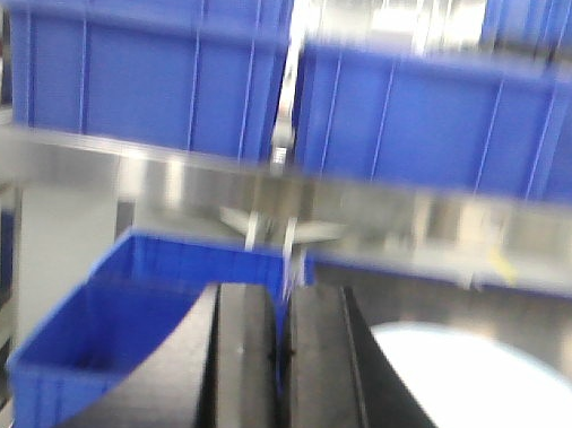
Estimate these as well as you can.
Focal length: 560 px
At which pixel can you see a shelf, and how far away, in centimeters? x=139, y=168, 63.3 cm
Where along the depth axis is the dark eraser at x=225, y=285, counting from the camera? Dark eraser not visible.
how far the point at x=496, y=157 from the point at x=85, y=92 ~50.6 cm.
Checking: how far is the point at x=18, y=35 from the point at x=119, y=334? ~68.2 cm.
